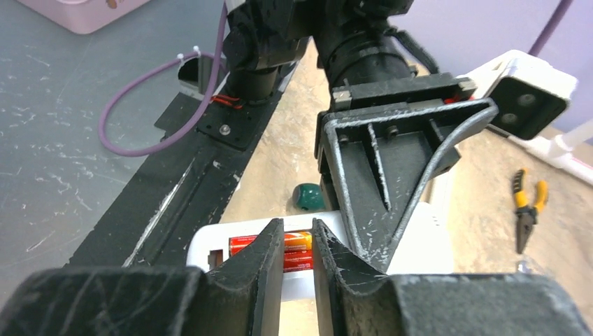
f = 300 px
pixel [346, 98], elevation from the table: 22.3 centimeters
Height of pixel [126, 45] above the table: 0.0 centimeters
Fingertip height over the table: 19.6 centimeters
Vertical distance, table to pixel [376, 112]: 22.1 centimeters
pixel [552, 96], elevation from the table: 24.6 centimeters
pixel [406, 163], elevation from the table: 21.0 centimeters
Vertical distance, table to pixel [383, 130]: 21.4 centimeters
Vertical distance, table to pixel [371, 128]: 21.8 centimeters
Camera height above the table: 33.2 centimeters
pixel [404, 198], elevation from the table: 20.7 centimeters
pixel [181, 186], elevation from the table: 0.0 centimeters
